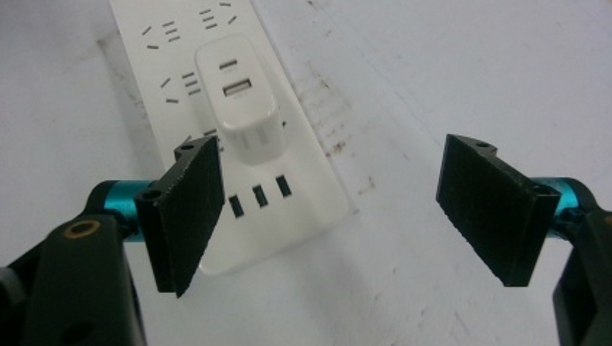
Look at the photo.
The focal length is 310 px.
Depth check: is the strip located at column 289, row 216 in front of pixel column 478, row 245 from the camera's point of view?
No.
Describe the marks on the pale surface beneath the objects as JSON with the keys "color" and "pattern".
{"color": "brownish", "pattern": "scattered smudges and specks"}
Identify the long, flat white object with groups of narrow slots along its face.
It is a power strip.
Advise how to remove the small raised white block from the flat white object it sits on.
Hold the flat object steady, grip the block by its sides and pull it straight out without twisting.
